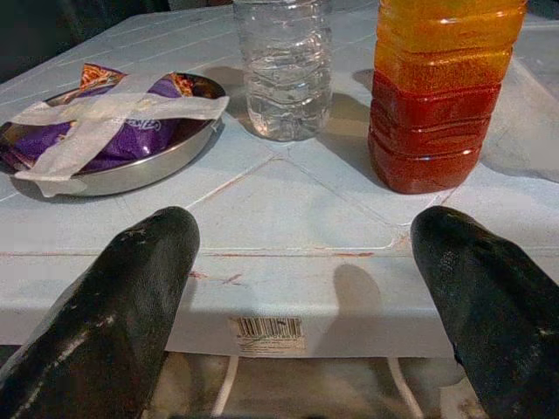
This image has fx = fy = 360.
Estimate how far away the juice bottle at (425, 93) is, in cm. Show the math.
Real span ≈ 5.9 cm
Endpoints: (372, 89), (498, 99)
Span in the image = √((498 - 372)² + (99 - 89)²) = 126 px
Depth = focal length × real span / span in the image = 360 × 5.9 / 126 = 16.9 cm
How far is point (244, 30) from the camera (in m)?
0.220
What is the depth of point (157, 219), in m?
0.086
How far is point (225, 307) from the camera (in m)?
0.153
